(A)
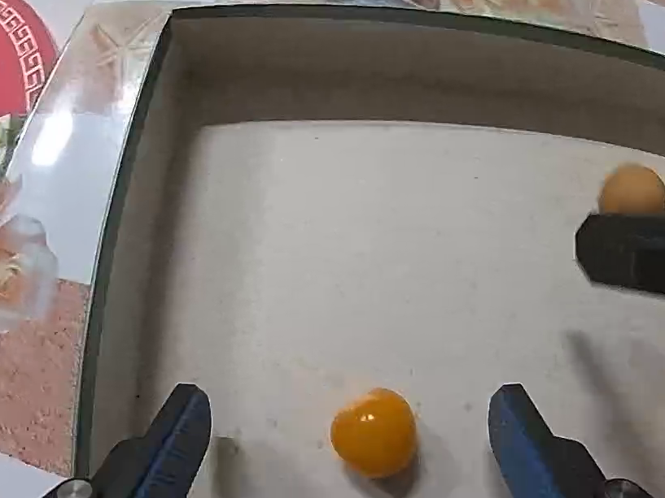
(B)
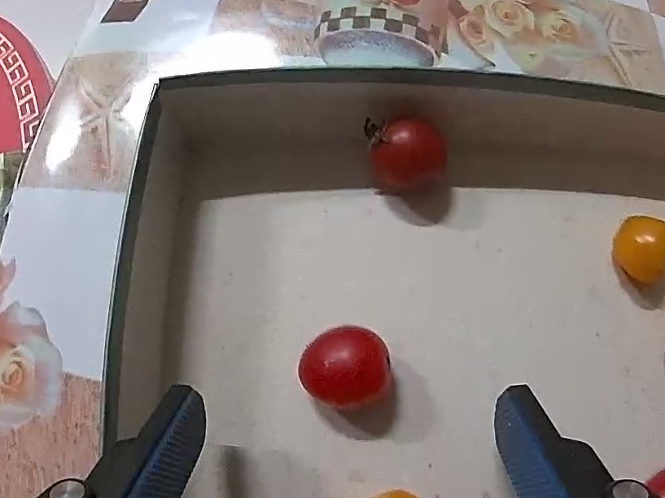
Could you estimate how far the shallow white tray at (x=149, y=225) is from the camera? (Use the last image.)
The shallow white tray at (x=149, y=225) sits about 13.3 cm away.
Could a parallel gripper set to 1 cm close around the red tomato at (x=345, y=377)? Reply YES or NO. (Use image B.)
NO
